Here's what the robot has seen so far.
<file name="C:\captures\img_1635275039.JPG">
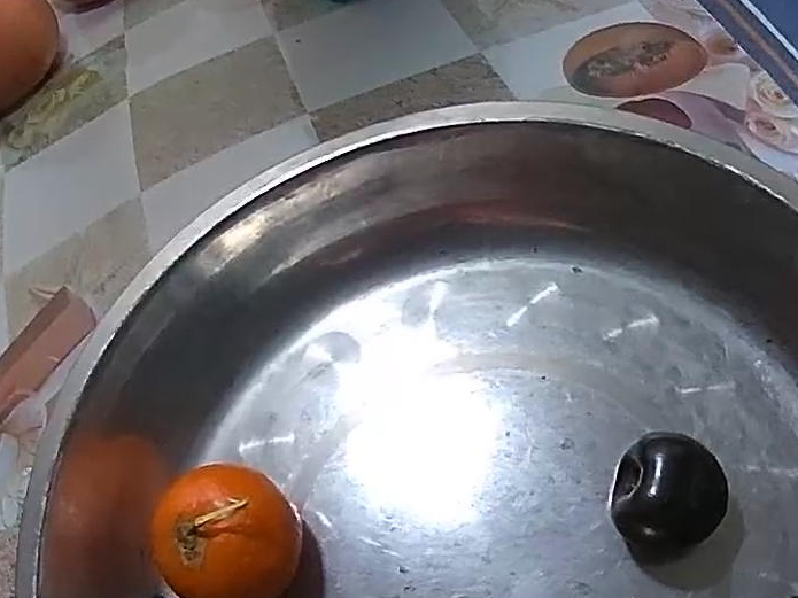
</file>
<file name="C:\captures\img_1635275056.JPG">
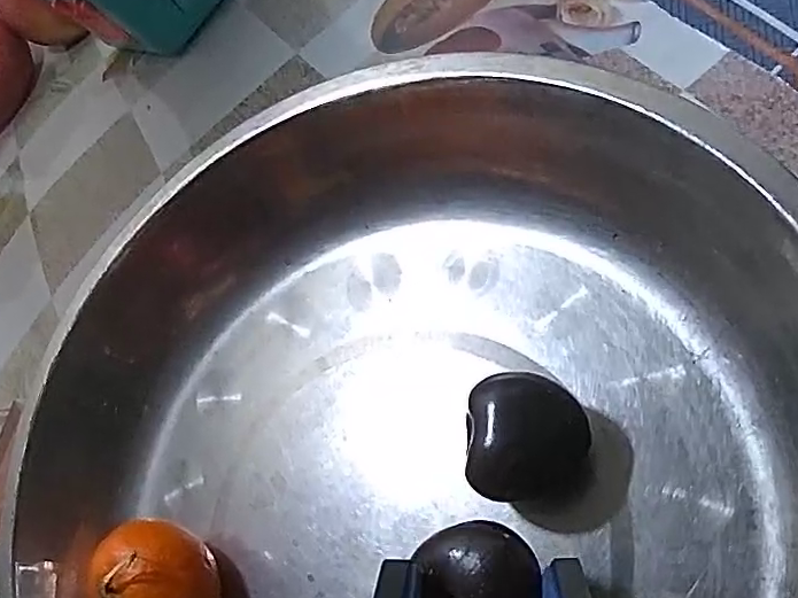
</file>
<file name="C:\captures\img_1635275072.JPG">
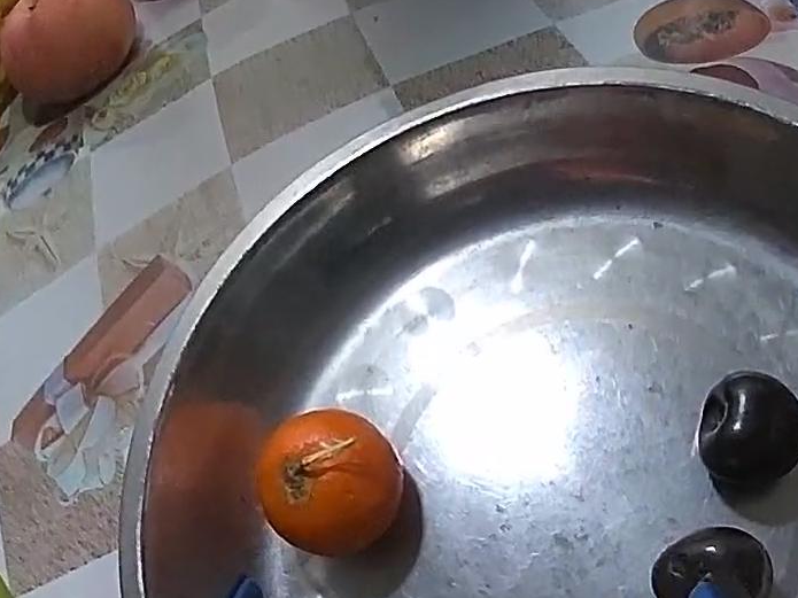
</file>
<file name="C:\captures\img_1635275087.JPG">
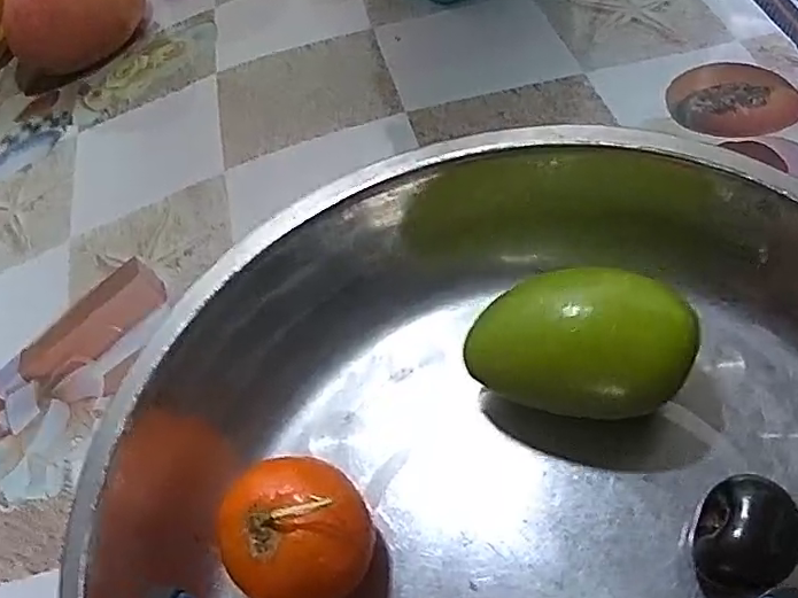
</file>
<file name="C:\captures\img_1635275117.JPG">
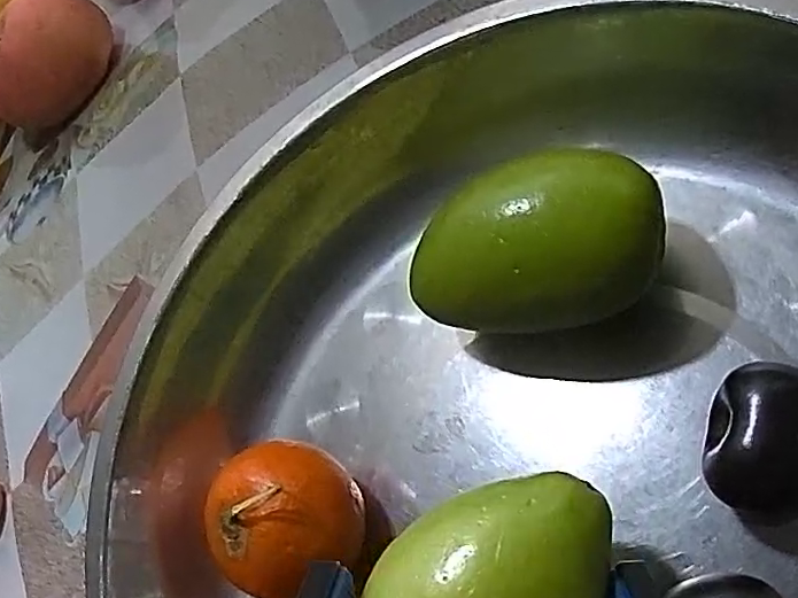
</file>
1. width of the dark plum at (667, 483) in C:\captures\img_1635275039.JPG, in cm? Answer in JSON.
{"value_cm": 2.8}
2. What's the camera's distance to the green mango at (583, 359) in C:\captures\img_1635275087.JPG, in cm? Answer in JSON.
{"value_cm": 15.6}
